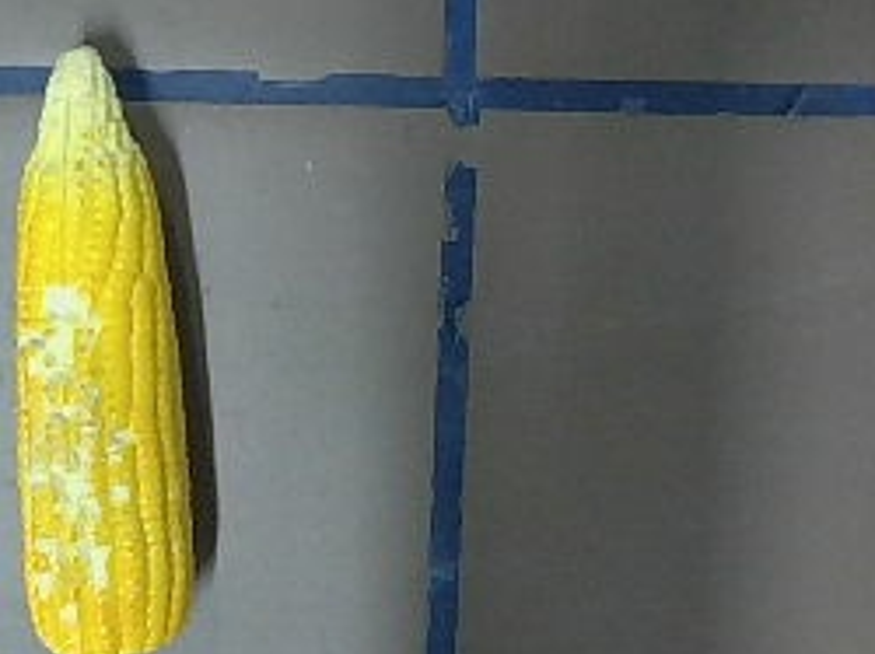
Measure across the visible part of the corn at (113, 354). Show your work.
True size ≈ 4.6 cm
Edges: (20, 359), (177, 352)
Size in the image = √((177 - 20)² + (359 - 352)²) = 157 px
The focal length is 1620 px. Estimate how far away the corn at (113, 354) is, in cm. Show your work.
Depth = focal length · true size / size in the image = 1620 · 4.6 / 157 = 47.5 cm
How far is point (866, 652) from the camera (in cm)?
52.8
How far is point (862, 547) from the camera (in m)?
0.52
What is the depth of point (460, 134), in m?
0.50
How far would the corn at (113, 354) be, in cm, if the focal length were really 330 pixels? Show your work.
Depth = focal length · true size / size in the image = 330 · 4.6 / 157 = 9.7 cm
